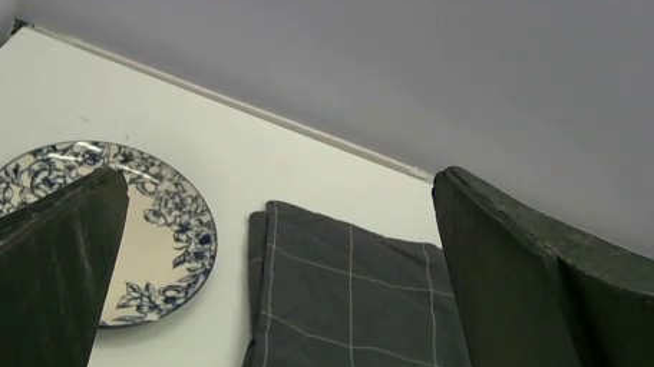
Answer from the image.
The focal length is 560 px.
Identify whether the plate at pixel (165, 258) is left or right of the gripper in the image. Reply in plain English.
Answer: The lateral correction needed for the plate is to the left.
Must the end effector translate rightward to align with the cloth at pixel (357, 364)?
Answer: Yes.
If the gripper moves 100 mm in the direction it points, is it still short of the cloth, or not?
Answer: No.
How far in front of the tool tip does the plate sit along the gripper's pointing direction, ignoring sideways offset? Reply in plain English.
Answer: Depth-wise, along the approach, the plate lies in front of the fingers by 150 mm.
